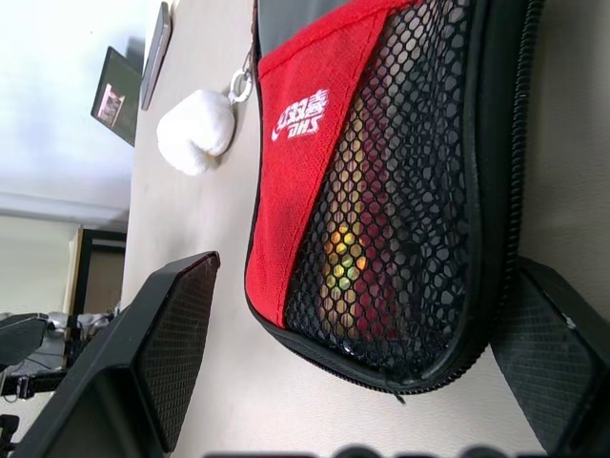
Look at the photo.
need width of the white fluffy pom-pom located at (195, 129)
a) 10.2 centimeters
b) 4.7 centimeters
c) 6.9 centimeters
b

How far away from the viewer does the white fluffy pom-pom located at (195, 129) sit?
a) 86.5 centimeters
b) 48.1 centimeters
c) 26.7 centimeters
c

